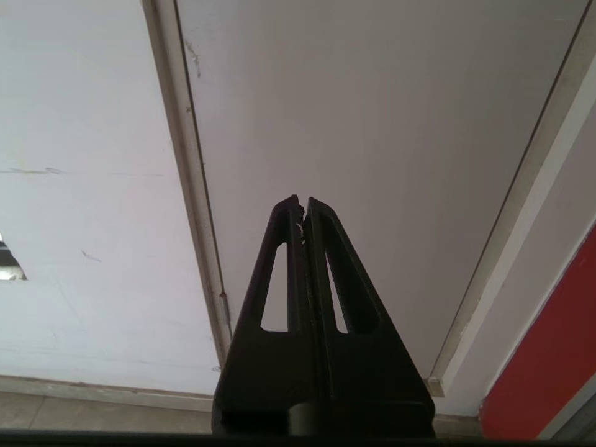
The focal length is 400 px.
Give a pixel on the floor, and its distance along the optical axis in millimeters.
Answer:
(23,410), 1094 millimeters

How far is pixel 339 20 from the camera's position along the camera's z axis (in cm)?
49.7

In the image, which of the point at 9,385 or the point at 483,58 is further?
the point at 9,385

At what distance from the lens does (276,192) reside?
2.156ft

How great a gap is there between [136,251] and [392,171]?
1.572 ft

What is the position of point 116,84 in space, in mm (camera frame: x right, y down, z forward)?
(-253, -194, 543)

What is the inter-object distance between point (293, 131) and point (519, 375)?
2.158ft

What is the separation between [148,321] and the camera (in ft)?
2.88

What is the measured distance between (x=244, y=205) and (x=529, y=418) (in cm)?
69.8

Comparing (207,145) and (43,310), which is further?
(43,310)

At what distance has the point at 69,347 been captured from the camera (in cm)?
98.2

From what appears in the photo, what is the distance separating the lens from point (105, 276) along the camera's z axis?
2.610 feet

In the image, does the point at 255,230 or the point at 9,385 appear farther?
the point at 9,385

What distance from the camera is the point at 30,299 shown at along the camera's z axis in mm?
867

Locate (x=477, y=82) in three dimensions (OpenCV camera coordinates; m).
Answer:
(0.225, -0.178, 0.530)

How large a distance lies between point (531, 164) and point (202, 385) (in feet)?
2.92

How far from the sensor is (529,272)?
66.2 cm

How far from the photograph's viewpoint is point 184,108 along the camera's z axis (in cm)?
58.3
